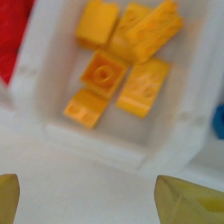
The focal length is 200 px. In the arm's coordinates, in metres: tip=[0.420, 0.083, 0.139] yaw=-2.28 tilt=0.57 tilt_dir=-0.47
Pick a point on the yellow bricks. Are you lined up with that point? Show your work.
Yellow bricks: at (126, 67)
Where the gripper would land: (101, 159)
Error right in the picture ≈ 0.022 m
Error up in the picture ≈ 0.080 m
Picture right, in the arm's axes = (cos(yaw), sin(yaw)) = (cos(-2.28), sin(-2.28)) = (-0.651, -0.759)
Picture up, in the arm's axes = (-sin(yaw), cos(yaw)) = (0.759, -0.651)
Move = error right × picture right + error up × picture up = 0.022 × (-0.651, -0.759) + 0.080 × (0.759, -0.651) = (0.046, -0.069) m
New position = tip + move = (0.420, 0.083) + (0.046, -0.069) = (0.466, 0.014) m
Distance to move = √(0.046² + (-0.069)²) = 0.083 m
Lined up (within 0.02 m)? 0.083 ≥ 0.02, so no
